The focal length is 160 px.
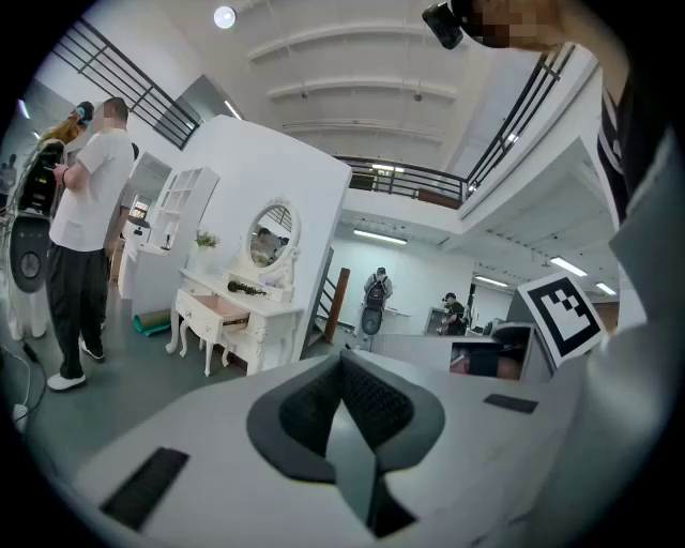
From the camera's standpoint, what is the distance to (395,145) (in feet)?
14.051

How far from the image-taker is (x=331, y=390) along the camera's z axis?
90 millimetres

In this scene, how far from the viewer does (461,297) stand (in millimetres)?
3381

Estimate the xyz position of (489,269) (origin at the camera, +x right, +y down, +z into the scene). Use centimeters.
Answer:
(430.3, -3.4, 365.4)

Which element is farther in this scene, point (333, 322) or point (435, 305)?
point (435, 305)

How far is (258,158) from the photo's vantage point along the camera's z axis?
1.523 m

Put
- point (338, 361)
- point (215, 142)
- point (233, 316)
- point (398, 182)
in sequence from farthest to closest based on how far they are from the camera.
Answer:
point (398, 182) > point (215, 142) > point (233, 316) > point (338, 361)

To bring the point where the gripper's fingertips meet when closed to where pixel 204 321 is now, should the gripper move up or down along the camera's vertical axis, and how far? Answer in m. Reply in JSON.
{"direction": "down", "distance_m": 0.162}

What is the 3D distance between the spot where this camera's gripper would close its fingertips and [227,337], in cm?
97.9

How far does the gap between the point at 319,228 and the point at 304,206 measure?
26.1 cm

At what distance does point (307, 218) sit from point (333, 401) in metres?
1.319

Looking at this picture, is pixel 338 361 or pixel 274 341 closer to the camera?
pixel 338 361

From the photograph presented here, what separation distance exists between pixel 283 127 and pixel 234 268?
249.78 inches

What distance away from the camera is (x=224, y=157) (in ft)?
5.498

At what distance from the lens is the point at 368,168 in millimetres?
3118

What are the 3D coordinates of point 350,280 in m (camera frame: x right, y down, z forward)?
(0.254, 0.255, 3.860)

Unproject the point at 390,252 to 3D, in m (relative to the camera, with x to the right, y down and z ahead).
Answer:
(1.229, -0.451, 3.833)

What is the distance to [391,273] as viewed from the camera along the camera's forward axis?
3.757 m

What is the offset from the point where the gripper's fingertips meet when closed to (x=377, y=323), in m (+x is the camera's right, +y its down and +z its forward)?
(0.518, 0.702, 2.067)

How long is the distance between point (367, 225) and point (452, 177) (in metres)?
2.170

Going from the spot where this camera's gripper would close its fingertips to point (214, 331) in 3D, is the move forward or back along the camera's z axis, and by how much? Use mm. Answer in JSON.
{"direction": "forward", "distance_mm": 433}

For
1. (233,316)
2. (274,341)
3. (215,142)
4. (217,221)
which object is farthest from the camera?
(215,142)

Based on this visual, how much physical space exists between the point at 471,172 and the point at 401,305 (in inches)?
127.74

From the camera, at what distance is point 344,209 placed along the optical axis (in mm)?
2872

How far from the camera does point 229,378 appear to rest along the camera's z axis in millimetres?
1023

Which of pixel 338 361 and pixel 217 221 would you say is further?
pixel 217 221

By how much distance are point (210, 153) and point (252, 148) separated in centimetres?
100.4
